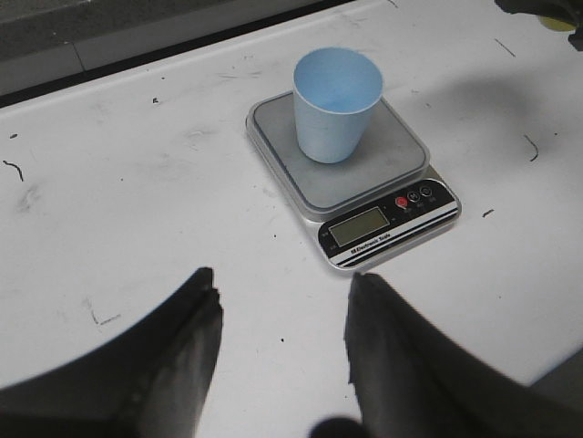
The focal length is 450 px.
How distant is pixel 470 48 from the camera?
583 mm

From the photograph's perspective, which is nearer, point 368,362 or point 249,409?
point 368,362

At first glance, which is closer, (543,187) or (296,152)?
(296,152)

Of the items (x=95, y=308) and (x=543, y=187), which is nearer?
(x=95, y=308)

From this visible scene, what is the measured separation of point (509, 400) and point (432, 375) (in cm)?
1.2

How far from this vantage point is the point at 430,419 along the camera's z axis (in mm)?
74

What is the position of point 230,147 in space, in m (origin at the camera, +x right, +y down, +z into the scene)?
(-0.066, -0.055, 0.475)

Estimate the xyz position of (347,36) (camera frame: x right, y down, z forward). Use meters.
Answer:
(0.072, -0.212, 0.585)

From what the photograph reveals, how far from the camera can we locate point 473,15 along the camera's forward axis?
62.3cm

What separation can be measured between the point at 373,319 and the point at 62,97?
50.2 cm

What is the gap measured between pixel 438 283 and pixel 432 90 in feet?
0.812

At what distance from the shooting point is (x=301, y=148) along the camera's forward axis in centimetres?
42.3

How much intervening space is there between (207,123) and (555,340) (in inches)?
15.41

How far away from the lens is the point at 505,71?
56.3cm

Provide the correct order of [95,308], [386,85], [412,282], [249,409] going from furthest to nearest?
[386,85], [412,282], [95,308], [249,409]

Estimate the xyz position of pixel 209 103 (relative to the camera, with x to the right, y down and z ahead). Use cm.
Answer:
(-9.4, -10.8, 50.7)

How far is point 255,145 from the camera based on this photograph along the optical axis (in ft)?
1.507

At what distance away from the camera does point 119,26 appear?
0.479 metres

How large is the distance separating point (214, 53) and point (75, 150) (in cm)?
20.2

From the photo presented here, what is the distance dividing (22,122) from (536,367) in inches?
21.44

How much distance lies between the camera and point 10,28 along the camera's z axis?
425 millimetres

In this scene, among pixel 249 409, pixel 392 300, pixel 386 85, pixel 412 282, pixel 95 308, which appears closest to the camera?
pixel 392 300

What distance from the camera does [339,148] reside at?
15.71 inches
